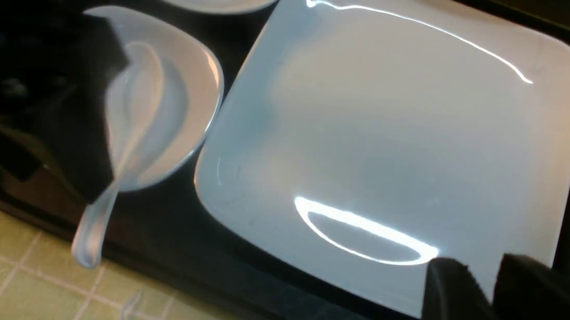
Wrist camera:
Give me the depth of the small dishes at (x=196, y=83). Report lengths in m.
0.343 m.
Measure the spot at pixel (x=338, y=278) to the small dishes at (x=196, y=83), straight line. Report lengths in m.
0.170 m.
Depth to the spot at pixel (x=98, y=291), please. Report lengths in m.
0.292 m.
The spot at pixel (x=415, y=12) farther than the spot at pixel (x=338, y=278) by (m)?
0.073 m.
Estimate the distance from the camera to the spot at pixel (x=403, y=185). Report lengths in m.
0.325 m.
